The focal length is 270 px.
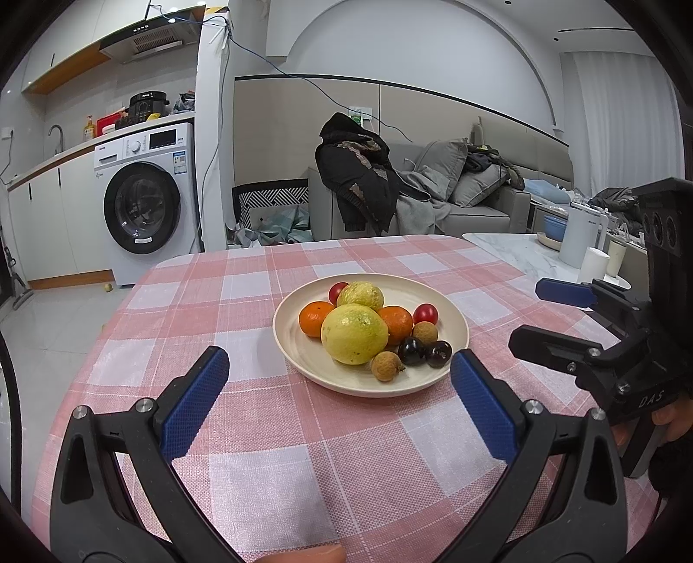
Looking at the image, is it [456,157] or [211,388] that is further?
[456,157]

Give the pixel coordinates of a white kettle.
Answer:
[583,234]

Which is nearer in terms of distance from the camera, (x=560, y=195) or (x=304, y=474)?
(x=304, y=474)

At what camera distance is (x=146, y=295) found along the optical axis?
32.6cm

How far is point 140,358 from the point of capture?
21.2cm

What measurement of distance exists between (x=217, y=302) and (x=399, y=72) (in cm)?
220.7

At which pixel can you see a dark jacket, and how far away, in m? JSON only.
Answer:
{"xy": [360, 173], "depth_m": 1.064}

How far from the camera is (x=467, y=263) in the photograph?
45.9cm

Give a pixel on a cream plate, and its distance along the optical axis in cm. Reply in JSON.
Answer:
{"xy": [451, 323], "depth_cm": 26.9}

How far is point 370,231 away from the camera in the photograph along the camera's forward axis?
3.836 feet

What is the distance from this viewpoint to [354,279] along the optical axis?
1.127 ft

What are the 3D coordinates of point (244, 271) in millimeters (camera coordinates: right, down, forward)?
(-153, 1, 412)

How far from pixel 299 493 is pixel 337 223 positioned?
1110 mm

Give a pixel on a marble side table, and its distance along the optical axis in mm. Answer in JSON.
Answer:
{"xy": [511, 249], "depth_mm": 845}

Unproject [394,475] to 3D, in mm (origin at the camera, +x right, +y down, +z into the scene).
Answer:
(37, 134, 134)

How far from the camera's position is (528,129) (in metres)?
2.110

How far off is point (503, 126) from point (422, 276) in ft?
8.534

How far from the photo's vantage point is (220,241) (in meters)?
1.320

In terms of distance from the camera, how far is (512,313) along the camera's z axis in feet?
1.006

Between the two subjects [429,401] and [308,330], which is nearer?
[429,401]

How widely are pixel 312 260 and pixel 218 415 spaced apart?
1.033 ft
